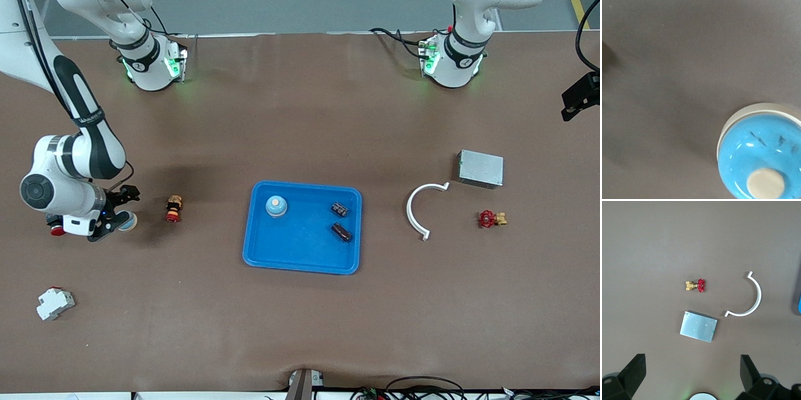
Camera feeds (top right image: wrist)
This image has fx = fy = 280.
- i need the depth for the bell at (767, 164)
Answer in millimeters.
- 143 millimeters
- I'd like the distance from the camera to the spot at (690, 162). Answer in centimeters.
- 19.6 centimeters
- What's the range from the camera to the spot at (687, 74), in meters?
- 0.178 meters
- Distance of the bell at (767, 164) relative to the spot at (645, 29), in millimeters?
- 108 millimeters
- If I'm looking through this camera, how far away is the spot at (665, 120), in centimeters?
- 19.1 centimeters
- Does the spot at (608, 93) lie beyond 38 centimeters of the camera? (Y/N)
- N
